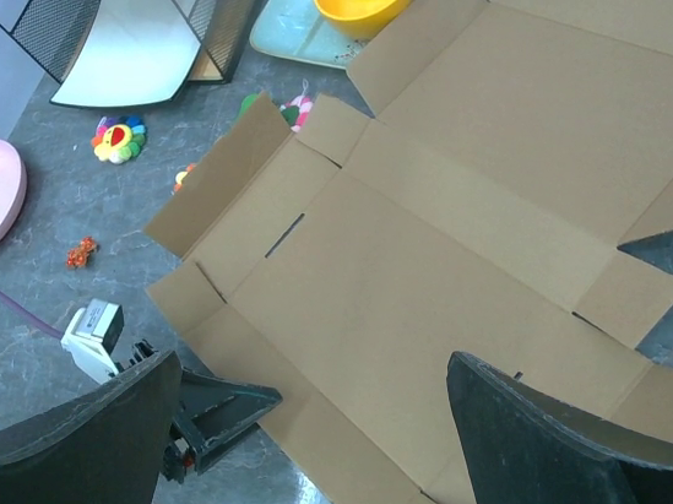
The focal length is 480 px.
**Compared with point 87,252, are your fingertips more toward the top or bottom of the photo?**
bottom

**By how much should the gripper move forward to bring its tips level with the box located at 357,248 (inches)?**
10.0 in

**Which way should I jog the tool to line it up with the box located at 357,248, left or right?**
right

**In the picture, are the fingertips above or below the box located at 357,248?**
below

